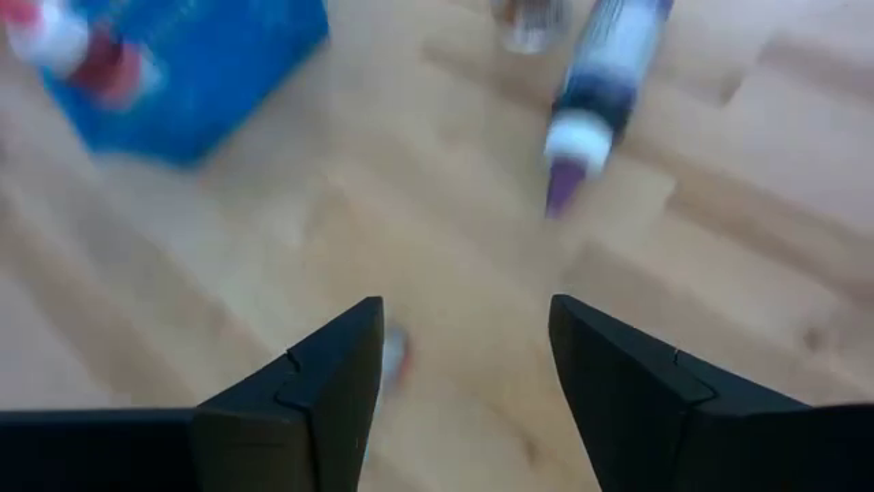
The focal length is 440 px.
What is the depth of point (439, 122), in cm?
24.1
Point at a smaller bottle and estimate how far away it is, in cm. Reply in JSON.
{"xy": [541, 29], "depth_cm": 22.7}
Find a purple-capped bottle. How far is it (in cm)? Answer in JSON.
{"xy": [596, 100], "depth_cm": 18.8}
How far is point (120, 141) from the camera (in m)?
0.222
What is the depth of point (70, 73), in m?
0.201
